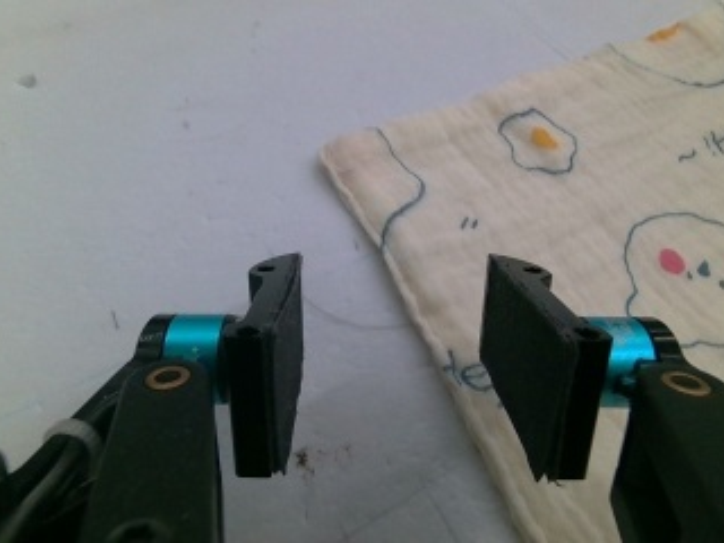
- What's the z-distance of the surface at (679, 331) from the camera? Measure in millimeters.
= 136
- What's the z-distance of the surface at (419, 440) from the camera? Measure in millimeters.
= 113
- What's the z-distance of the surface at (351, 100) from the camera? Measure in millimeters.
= 175
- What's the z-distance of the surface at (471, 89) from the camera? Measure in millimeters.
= 185
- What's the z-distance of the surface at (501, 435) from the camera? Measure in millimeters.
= 115
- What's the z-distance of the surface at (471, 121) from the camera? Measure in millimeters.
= 175
